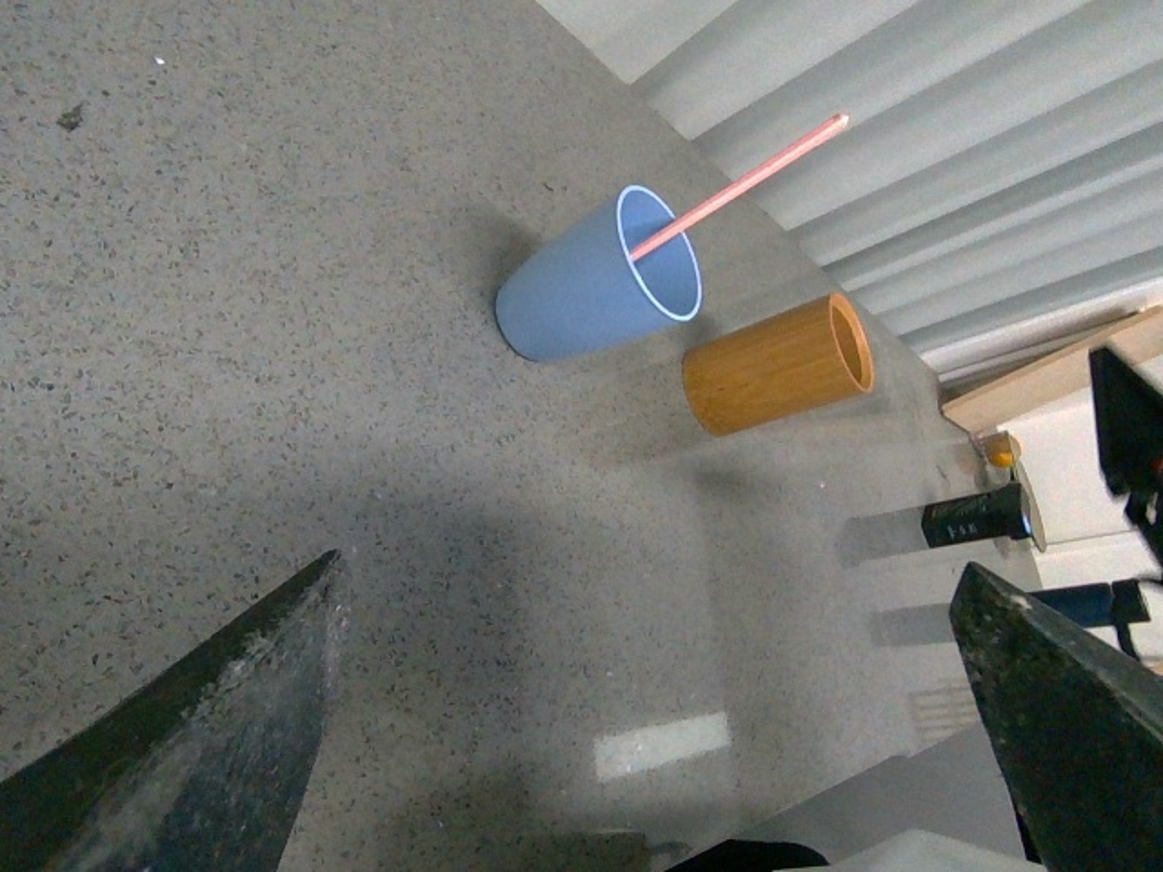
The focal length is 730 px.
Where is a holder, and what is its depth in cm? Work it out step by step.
Position in the image: (778, 364)
Opposite edges: (688, 397), (865, 338)
Apparent span = √((865 − 688)² + (397 − 338)²) = 187 px
Actual span ≈ 14.9 cm
Distance = focal length × actual span ÷ apparent span = 730 × 14.9 ÷ 187 = 58.2 cm
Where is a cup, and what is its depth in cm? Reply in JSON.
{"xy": [600, 297], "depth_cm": 37.2}
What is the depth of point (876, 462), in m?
0.941
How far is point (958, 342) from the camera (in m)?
1.279
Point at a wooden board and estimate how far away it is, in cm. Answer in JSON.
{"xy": [1063, 364], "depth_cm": 121.0}
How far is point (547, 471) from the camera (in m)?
0.428
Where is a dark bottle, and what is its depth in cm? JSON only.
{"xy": [978, 520], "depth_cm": 94.6}
